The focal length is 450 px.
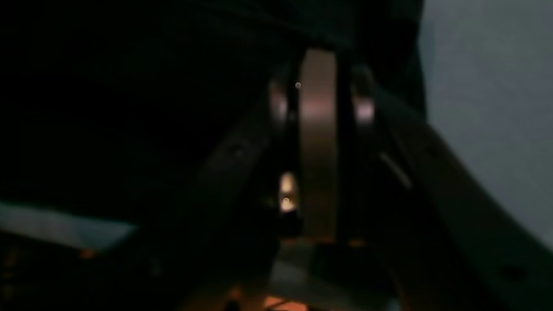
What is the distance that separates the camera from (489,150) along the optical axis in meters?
0.170

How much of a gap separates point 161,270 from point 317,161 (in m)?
0.044

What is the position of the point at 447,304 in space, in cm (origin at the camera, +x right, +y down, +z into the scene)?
(2.5, 2.2, 6.6)

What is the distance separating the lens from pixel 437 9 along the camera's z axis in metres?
0.182

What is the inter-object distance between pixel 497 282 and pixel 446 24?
0.152 metres

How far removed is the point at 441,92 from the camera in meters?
0.180

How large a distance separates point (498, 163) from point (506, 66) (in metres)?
0.039

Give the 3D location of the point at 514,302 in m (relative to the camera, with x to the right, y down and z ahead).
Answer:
(0.028, 0.017, 0.051)

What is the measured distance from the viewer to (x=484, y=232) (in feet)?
0.200

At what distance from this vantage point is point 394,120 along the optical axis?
87 mm

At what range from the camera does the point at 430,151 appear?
0.078m

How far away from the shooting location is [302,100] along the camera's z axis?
0.316 feet

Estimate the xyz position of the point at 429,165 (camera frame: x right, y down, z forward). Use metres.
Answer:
(0.026, 0.002, 0.075)

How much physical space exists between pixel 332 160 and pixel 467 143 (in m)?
0.103

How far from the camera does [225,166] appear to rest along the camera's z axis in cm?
8.1

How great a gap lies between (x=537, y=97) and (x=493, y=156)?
29mm

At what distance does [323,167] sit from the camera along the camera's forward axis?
9.7 cm
